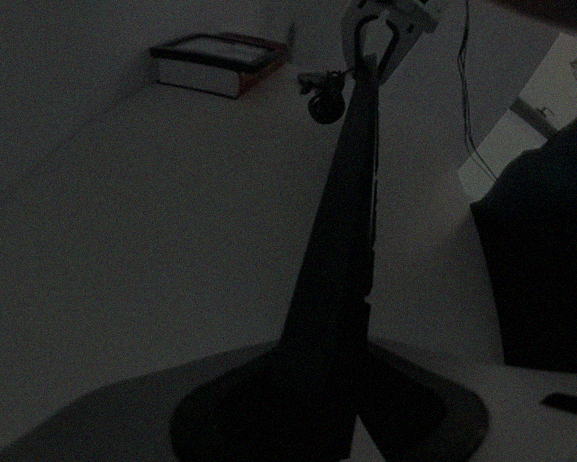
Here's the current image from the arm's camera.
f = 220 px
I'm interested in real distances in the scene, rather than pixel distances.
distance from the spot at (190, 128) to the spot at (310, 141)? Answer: 16.7 cm
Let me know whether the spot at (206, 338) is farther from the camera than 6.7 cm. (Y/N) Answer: Y
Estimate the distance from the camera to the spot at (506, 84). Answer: 61.8 cm
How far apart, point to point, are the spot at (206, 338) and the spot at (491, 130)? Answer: 138.6 cm
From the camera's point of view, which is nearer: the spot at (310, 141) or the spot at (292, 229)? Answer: The spot at (292, 229)
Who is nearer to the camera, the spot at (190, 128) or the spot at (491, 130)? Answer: The spot at (190, 128)
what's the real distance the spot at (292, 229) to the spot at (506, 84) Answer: 121.6 cm
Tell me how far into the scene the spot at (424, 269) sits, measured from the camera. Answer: 21.8 cm
